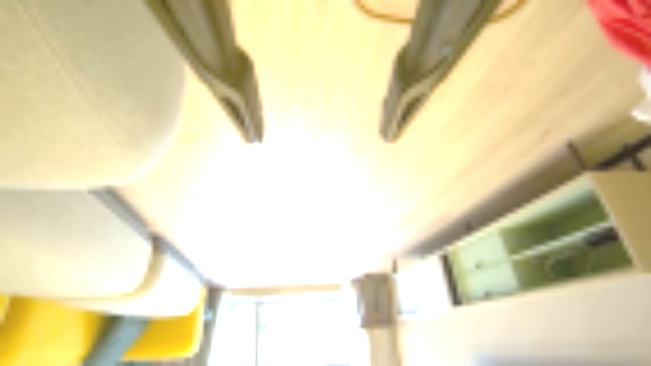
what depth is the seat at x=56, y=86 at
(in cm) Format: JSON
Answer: {"result_cm": 28.8}
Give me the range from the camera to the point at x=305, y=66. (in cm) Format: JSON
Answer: {"result_cm": 73.2}
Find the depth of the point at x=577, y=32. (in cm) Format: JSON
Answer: {"result_cm": 70.1}
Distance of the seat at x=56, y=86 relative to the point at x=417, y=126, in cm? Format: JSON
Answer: {"result_cm": 91.8}
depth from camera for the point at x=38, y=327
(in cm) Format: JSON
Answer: {"result_cm": 152.2}
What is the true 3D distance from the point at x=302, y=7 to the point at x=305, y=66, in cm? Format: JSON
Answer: {"result_cm": 15.2}
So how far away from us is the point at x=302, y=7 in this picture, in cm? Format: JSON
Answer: {"result_cm": 59.6}
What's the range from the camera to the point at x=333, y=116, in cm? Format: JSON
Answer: {"result_cm": 91.4}
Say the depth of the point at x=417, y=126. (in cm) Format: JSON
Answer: {"result_cm": 99.2}
